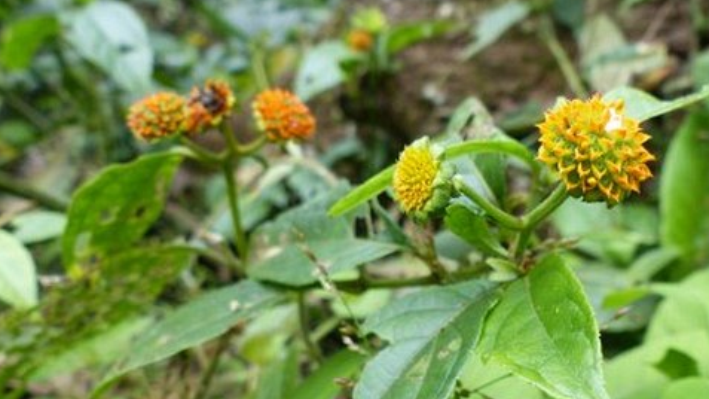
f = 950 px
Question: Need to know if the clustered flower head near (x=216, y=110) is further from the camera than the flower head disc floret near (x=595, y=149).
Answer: Yes

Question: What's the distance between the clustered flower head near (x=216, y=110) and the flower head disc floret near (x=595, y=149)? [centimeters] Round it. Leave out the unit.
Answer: 8

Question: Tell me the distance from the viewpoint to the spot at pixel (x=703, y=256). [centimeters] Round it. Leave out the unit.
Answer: 26

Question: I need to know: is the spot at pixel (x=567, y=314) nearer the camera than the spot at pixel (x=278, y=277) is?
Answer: Yes

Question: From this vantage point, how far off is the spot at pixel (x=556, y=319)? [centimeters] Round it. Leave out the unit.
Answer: 12

